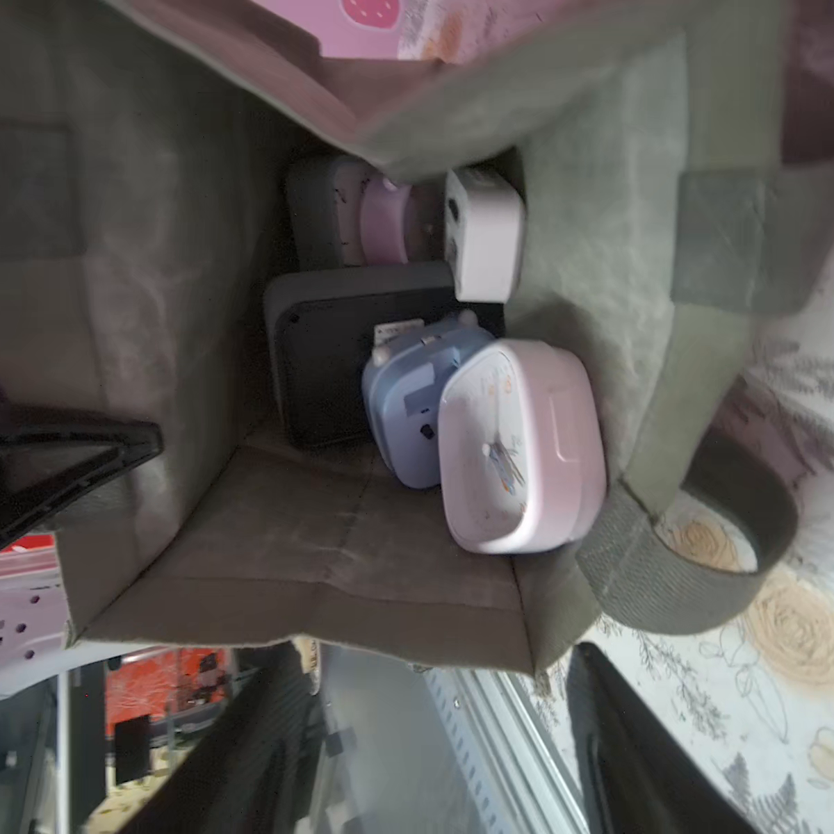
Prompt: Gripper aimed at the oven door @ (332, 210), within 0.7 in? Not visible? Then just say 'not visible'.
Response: not visible

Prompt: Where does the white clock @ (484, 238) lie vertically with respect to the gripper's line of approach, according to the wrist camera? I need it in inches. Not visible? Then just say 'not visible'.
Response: 2.2 up

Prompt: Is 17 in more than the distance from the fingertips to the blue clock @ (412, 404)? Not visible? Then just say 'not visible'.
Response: yes

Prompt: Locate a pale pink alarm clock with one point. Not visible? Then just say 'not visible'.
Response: (520, 447)

